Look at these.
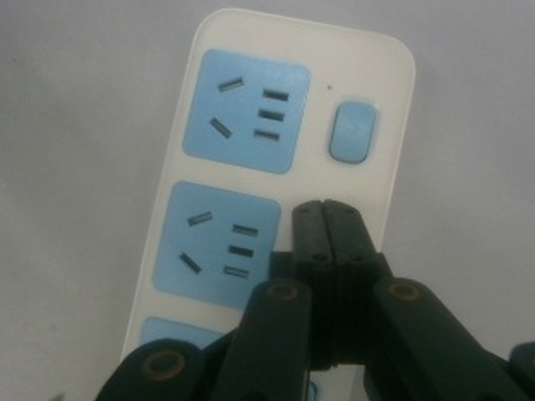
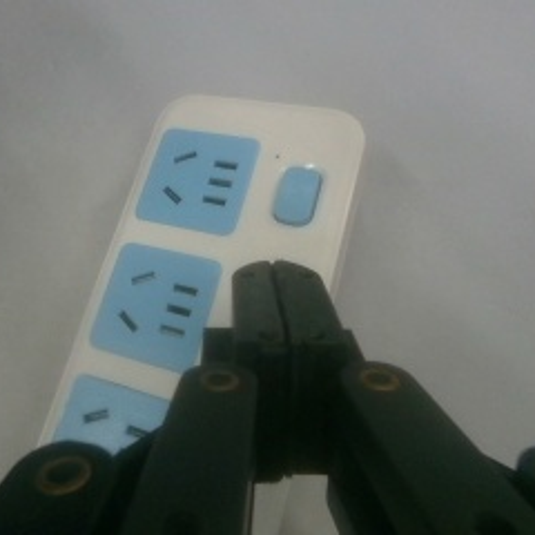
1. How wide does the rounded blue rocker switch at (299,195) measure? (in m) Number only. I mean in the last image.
0.012
